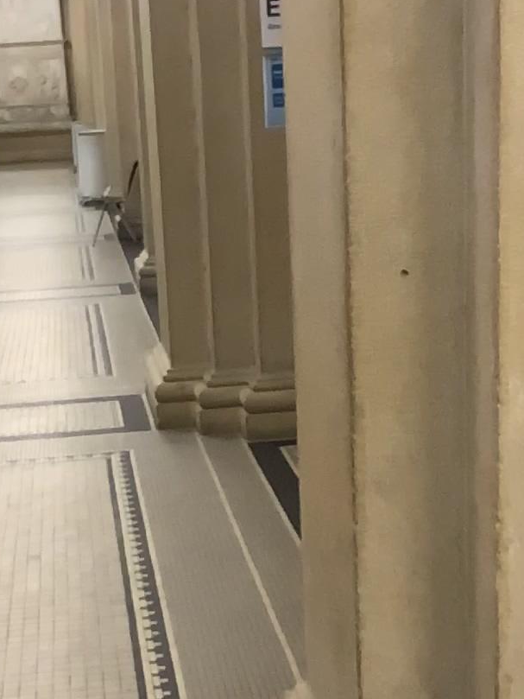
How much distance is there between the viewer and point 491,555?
216cm

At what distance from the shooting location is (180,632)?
3800 millimetres

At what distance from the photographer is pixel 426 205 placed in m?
2.15

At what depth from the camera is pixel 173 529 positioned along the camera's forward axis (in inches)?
186

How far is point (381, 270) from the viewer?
2128 mm

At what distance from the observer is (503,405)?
206 cm

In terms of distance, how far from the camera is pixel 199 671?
11.6 feet

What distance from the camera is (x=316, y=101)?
7.26 feet
